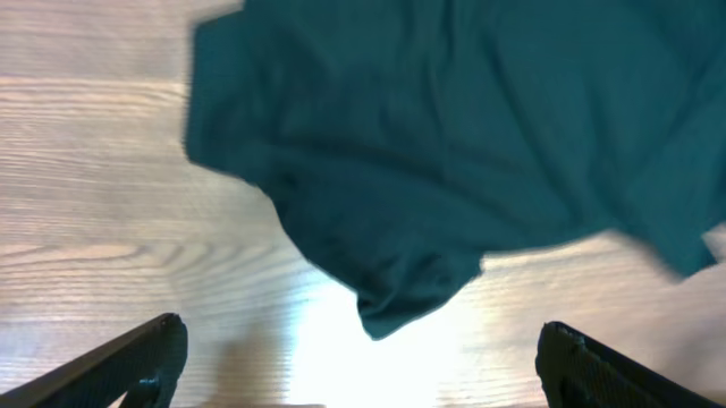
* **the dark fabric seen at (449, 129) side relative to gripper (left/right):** right
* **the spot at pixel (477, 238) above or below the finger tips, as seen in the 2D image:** above
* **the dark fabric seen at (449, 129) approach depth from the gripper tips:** 11.6 inches
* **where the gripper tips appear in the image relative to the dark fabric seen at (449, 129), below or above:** below
